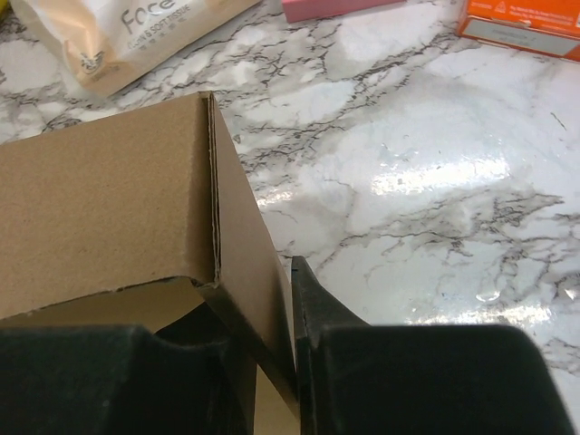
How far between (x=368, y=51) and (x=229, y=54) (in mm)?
95

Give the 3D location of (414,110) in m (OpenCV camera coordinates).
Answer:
(0.079, -0.070, 0.228)

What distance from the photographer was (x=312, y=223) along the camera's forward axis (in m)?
0.236

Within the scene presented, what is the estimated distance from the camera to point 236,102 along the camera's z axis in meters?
0.246

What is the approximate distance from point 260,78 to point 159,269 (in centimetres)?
21.4

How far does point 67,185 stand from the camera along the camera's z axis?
0.238 ft

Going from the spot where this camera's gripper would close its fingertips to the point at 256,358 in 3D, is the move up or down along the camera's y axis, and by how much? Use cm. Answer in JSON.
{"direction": "down", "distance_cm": 1.7}

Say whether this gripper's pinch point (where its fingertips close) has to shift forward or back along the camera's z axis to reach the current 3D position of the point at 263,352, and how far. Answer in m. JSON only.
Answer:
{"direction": "back", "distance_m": 0.057}

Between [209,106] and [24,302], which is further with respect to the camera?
[209,106]

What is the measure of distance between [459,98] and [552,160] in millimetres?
68

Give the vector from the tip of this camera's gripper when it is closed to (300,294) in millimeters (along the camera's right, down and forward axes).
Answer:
(8, 2, -48)

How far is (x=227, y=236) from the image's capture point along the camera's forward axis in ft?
0.244

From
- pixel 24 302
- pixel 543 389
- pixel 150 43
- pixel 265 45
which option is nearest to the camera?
pixel 543 389

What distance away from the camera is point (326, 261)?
234 millimetres

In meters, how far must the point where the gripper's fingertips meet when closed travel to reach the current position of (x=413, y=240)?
0.114

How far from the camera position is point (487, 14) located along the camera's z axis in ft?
0.655

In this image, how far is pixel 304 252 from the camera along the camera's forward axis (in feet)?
0.776

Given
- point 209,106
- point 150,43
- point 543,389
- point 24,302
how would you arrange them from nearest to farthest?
point 543,389 < point 24,302 < point 209,106 < point 150,43

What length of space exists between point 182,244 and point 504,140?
0.226m

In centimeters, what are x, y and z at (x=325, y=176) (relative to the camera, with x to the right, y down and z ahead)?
(2.2, -2.8, 23.5)

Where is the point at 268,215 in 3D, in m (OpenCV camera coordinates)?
(-0.016, -0.003, 0.240)

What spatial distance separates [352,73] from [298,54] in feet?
0.129

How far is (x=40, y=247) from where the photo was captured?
6.5cm

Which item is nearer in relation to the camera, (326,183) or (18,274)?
(18,274)

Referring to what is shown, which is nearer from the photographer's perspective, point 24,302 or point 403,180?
point 24,302

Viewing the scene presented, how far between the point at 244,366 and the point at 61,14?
0.228m

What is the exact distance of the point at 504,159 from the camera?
219mm
